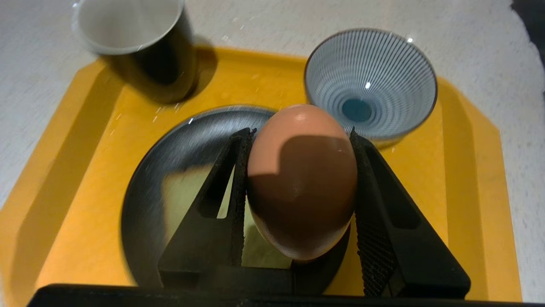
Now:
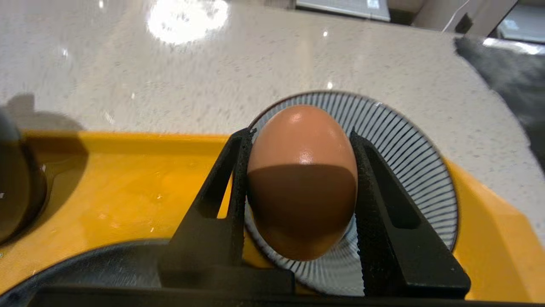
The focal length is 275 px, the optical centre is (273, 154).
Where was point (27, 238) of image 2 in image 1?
[190, 101]
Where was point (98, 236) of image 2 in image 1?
[224, 105]
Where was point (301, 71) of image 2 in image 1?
[360, 19]
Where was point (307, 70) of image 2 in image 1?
[365, 18]
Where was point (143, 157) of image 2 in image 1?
[249, 66]
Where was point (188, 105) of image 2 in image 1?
[277, 37]
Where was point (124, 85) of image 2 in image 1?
[238, 21]
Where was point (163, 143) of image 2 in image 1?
[262, 58]
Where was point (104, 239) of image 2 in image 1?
[226, 107]
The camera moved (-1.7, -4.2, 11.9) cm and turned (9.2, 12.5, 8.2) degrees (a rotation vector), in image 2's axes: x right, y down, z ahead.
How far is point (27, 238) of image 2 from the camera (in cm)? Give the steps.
In image 1: (190, 101)
Lens distortion: small
Corrected for the turn = (190, 101) rotated by (-9.2, -12.5, -8.2) degrees = (116, 161)
Parallax in x = 116 − 27 = 89 px
Pixels from centre = 116 − 273 = -157 px
Depth = (focal length × move right − pixels from centre × move ahead) ÷ parallax = (275 × (-1.7) − (-157) × 11.9) ÷ 89 = (-467.5 − (-1868.3)) ÷ 89 = 1400.8 ÷ 89 = 15.7 cm
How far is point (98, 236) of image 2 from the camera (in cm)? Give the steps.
In image 1: (224, 105)
Lens distortion: small
Corrected for the turn = (224, 105) rotated by (-9.2, -12.5, -8.2) degrees = (156, 160)
Parallax in y = 160 − 236 = -76 px
Pixels from centre = 160 − 154 = 6 px
Depth = (focal length × move down − pixels from centre × move ahead) ÷ parallax = (275 × (-4.2) − 6 × 11.9) ÷ (-76) = (-1155 − 71.4) ÷ (-76) = -1226.4 ÷ (-76) = 16.1 cm
